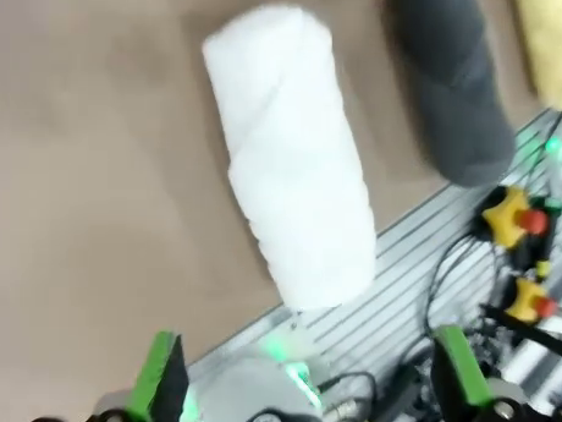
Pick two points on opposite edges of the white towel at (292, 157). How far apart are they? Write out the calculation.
Real size ≈ 8.5 cm
Edges: (229, 172), (354, 143)
Apparent size = √((354 - 229)² + (172 - 143)²) = 128 px
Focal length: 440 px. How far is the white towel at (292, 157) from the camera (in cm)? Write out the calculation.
Distance from the camera = focal length · real size / apparent size = 440 · 8.5 / 128 = 29.2 cm
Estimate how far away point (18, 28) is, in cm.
22.7
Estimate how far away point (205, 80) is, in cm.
30.1
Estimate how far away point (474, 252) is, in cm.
72.4
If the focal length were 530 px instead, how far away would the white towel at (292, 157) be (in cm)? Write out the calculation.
Distance from the camera = focal length · real size / apparent size = 530 · 8.5 / 128 = 35.2 cm
